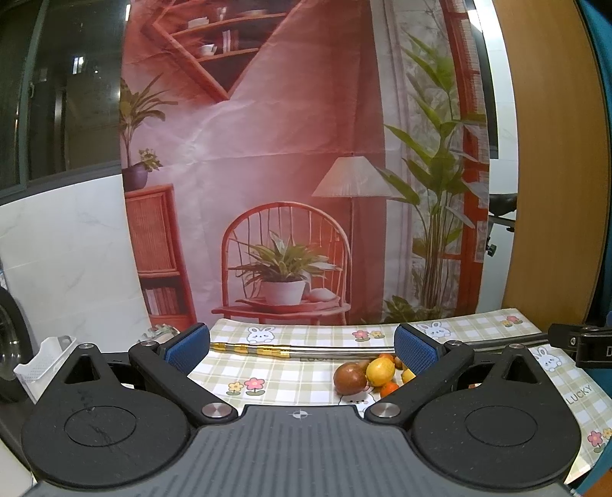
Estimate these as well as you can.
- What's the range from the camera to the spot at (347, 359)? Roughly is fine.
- Maybe 61 cm.
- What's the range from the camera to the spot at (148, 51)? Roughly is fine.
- Maybe 69 cm.
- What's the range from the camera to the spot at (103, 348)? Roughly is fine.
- Maybe 116 cm.
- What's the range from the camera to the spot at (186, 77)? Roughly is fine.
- Maybe 72 cm.
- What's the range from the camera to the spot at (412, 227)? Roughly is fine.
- Maybe 86 cm.
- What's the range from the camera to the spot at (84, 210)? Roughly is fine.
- Maybe 104 cm.
